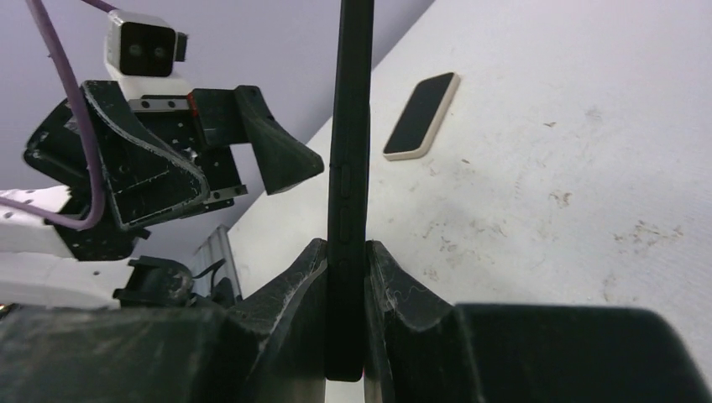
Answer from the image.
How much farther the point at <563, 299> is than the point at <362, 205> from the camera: 15 cm.
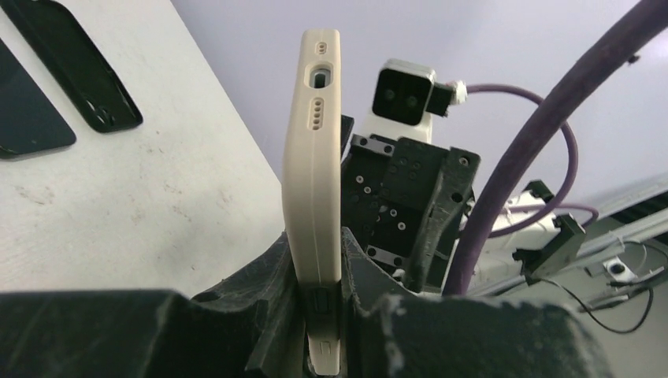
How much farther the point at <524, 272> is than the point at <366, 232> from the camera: 24 cm.
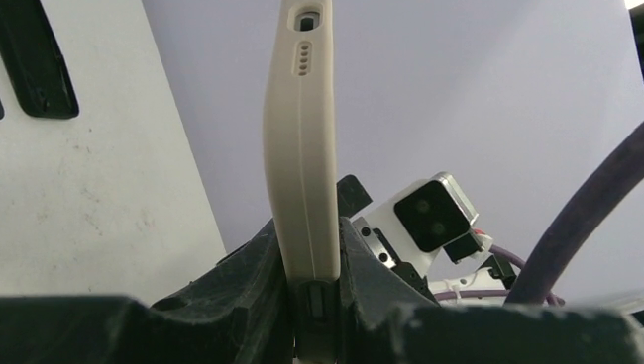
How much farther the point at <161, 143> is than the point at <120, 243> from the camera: 20 cm.
